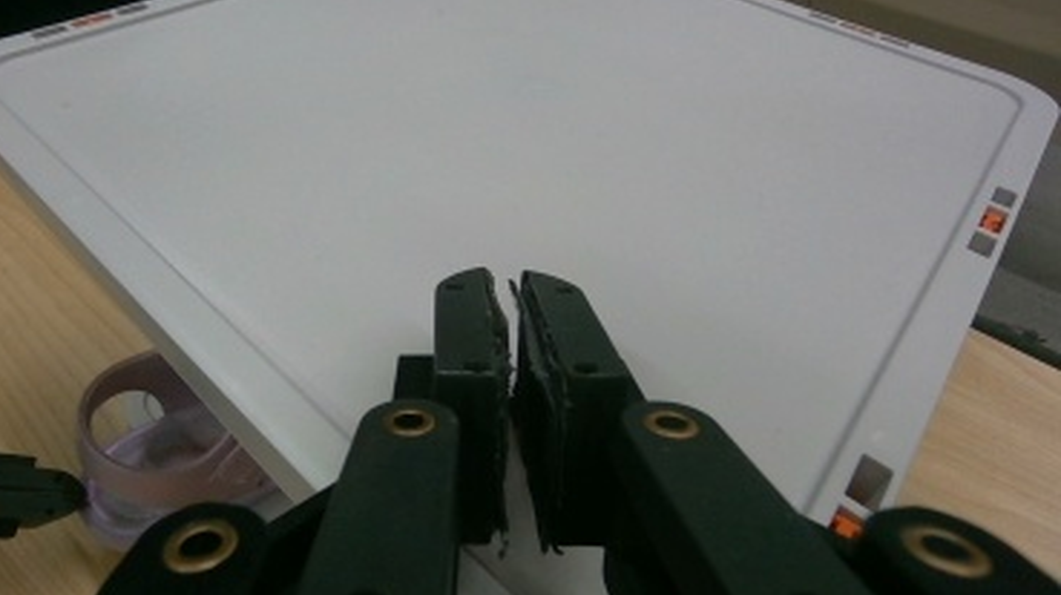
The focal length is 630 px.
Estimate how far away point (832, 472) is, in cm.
8.8
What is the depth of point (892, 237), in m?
0.141
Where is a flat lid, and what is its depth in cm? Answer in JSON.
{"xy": [533, 113], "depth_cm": 17.8}
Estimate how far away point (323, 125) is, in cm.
16.6
